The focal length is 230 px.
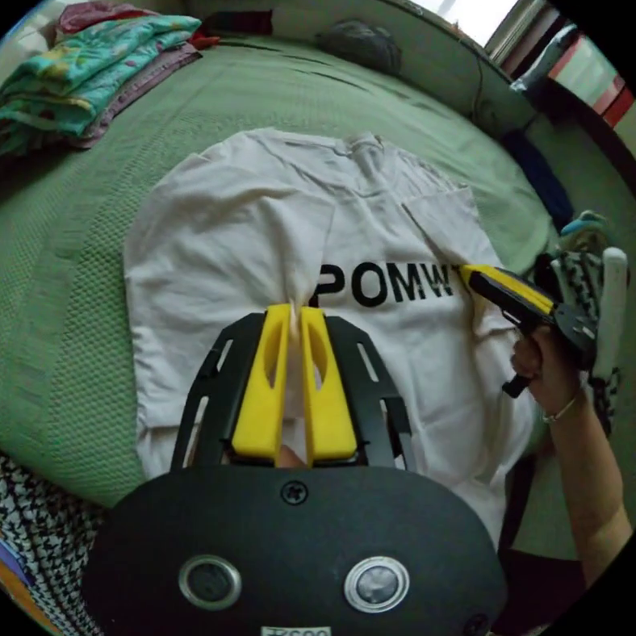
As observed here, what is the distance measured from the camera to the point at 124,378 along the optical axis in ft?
0.444

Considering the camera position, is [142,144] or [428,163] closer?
[142,144]

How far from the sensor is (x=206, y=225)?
173 mm

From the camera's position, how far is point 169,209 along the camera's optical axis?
0.513 ft

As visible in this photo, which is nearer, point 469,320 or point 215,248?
point 215,248

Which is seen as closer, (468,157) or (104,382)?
(104,382)

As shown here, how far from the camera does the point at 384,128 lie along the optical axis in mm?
347

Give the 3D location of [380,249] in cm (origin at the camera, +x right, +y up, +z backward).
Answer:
(6.7, 7.2, -22.9)

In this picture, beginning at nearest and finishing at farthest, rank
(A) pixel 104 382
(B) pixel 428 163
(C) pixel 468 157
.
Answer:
(A) pixel 104 382 → (B) pixel 428 163 → (C) pixel 468 157

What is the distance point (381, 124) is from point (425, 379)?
470mm

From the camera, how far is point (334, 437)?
6.5 centimetres

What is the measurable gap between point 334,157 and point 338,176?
3.9cm

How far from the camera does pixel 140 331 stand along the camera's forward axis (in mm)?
147

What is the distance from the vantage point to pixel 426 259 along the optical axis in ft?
0.839

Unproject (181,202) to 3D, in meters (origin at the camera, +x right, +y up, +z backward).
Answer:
(-0.116, 0.101, -0.159)

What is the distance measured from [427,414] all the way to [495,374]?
0.128m

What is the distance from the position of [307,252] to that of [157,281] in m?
0.129

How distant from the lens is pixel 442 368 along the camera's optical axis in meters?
0.227

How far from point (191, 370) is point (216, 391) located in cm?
10.2

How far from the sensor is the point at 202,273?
16.9 cm

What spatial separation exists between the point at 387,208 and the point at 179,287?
0.239 meters

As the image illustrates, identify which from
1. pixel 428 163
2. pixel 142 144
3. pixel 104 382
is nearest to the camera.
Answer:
pixel 104 382

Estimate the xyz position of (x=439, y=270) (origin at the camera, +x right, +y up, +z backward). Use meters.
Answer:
(0.152, 0.059, -0.259)
